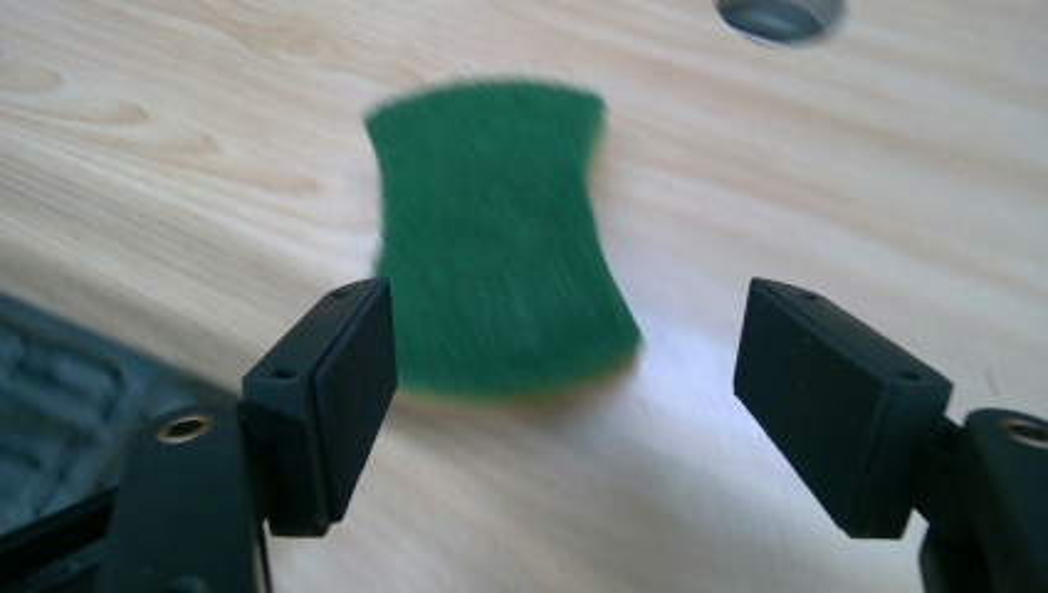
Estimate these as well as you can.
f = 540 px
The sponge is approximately 5.9 cm in width.
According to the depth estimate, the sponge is 13.5 cm from the camera.
